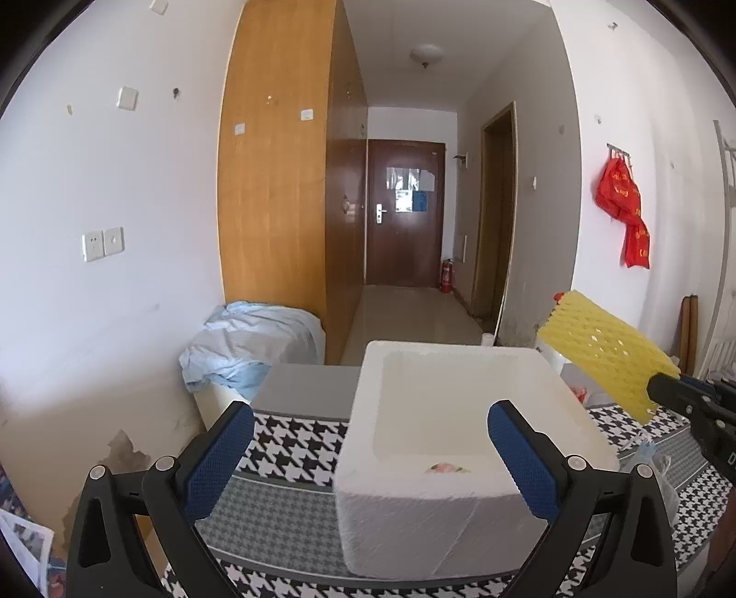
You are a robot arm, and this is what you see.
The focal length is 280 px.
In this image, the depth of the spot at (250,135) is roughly 1089 millimeters.
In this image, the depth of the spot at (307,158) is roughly 1140 millimeters.
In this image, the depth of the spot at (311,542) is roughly 212 millimeters.
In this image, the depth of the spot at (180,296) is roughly 1024 millimeters.
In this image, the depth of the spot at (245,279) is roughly 1377 millimeters.
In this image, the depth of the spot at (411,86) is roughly 2315 millimeters.
